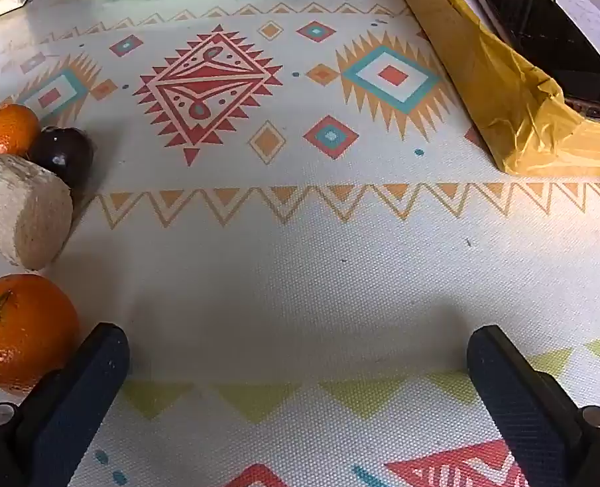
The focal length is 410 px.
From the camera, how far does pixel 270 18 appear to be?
21.6cm

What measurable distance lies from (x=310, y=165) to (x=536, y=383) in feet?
0.36

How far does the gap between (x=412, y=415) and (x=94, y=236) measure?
12.2 centimetres

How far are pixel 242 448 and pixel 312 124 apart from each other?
0.13m

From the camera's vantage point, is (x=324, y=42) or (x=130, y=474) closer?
(x=130, y=474)

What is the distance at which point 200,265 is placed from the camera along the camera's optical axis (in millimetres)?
130

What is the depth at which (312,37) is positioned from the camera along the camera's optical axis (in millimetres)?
204

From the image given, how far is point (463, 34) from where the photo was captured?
0.15 metres

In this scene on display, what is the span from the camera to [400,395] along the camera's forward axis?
10.9 centimetres

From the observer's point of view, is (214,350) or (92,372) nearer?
(92,372)

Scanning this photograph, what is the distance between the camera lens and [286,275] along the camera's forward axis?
129 mm

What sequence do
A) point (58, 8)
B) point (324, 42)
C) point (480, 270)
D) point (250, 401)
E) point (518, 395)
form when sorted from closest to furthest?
point (518, 395) → point (250, 401) → point (480, 270) → point (324, 42) → point (58, 8)

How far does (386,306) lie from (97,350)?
8.4cm

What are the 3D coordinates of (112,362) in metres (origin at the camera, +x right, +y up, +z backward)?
(-0.050, -0.033, -0.098)

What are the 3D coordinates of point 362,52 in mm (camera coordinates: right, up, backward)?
(33, 100, -196)

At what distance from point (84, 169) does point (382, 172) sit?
0.12 meters

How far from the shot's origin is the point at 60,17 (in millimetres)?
236

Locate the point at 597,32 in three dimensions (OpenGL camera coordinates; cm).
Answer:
(24.9, 16.9, -23.6)

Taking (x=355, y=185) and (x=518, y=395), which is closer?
(x=518, y=395)

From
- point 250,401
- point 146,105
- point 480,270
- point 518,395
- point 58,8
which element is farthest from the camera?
point 58,8

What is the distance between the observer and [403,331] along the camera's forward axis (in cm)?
11.9

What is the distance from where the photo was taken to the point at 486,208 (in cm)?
14.3
